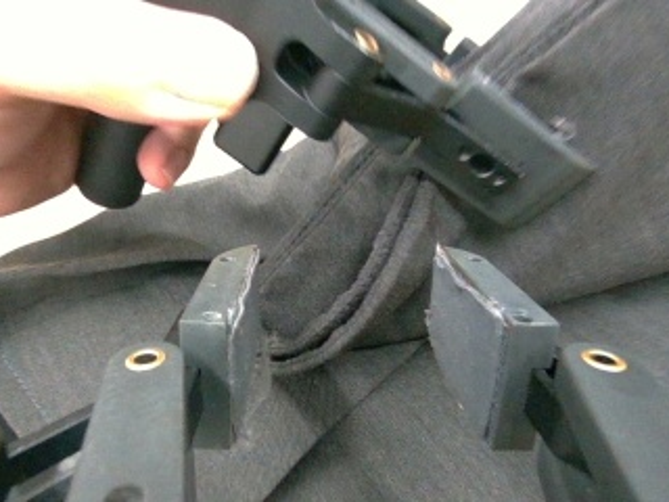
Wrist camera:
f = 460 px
- Tell me the distance from the camera to the spot at (410,373).
- 0.179 meters
- Can you tell me whether the spot at (611,218) or the spot at (19,42) is closer to the camera?
- the spot at (19,42)
- How much is the distance from the spot at (157,373) to the spot at (555,30)?
- 0.132 meters
- checking depth order, the spot at (527,459) or the spot at (555,30) nearer the camera?
- the spot at (555,30)
- Find the distance between the spot at (157,373) and the camera.
- 0.063 meters
- What's the depth of the spot at (132,105) in this frame?
- 0.093 meters
